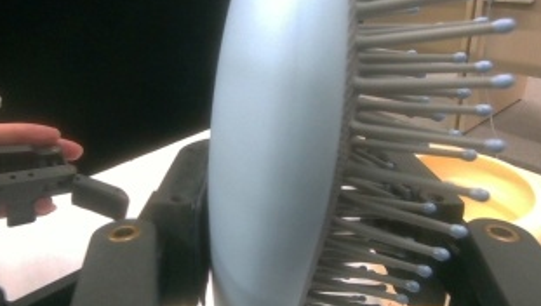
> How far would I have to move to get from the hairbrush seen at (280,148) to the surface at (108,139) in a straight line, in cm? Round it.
About 125 cm
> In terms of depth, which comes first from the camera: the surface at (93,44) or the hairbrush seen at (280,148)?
The hairbrush seen at (280,148)
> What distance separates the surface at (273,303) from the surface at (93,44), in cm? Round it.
About 116 cm
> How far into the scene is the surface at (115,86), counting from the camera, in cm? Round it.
About 114 cm
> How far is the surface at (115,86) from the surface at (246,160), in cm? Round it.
About 120 cm
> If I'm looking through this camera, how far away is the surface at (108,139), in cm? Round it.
About 119 cm
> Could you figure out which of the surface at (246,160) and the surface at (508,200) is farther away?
The surface at (508,200)
